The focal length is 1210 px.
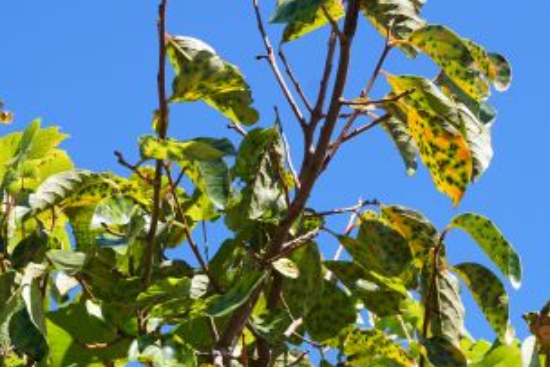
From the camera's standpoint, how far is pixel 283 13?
64.6 inches

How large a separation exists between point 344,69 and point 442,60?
5.5 inches

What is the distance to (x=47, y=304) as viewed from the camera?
2112mm

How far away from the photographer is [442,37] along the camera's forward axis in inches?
67.1

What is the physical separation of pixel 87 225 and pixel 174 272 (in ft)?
0.58

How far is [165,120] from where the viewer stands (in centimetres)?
176

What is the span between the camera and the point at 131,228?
1.87 meters

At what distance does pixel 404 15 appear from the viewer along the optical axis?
5.65ft

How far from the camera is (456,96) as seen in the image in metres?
1.87

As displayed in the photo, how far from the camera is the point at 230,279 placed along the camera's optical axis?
195 cm

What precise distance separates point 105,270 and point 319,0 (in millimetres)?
598

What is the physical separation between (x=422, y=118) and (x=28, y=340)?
0.66m

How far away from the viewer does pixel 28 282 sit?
1.72m

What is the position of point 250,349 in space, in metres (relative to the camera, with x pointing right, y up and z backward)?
(-0.04, -0.29, -2.08)

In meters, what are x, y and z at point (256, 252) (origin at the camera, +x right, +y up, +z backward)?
(-0.03, -0.11, -1.92)

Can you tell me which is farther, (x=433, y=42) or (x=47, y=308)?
(x=47, y=308)

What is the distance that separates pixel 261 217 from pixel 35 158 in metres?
0.45

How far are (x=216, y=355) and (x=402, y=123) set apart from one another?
45 centimetres

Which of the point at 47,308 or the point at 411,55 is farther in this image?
the point at 47,308

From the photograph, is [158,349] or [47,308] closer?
[158,349]

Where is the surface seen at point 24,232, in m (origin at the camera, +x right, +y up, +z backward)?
(-0.41, -0.08, -1.96)
